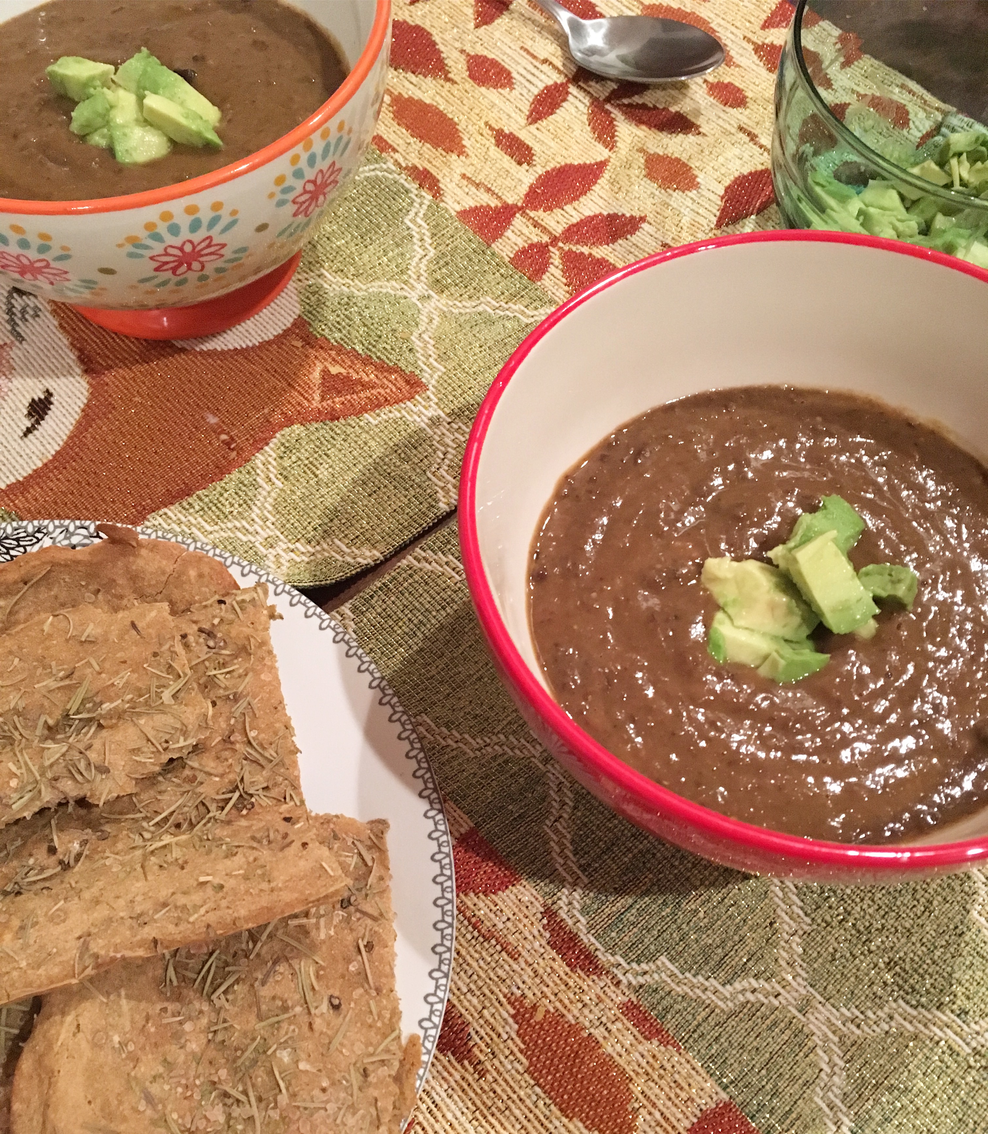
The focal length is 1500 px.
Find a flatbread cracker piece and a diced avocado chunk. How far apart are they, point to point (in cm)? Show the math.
Flatbread cracker piece: pixel (242, 692), depth ≈ 38.7 cm
Diced avocado chunk: pixel (762, 651), depth ≈ 36.3 cm
Gap across the image ≈ 13.1 cm
Depth gap = 38.7 - 36.3 = 2.4 cm
Distance = √(gap across the image² + depth gap²) = √(13.1² + 2.4²) = 13.3 cm
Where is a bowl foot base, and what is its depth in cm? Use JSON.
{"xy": [196, 311], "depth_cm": 46.4}
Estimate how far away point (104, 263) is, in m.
0.399
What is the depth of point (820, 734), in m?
0.355
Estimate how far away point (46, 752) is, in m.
0.364
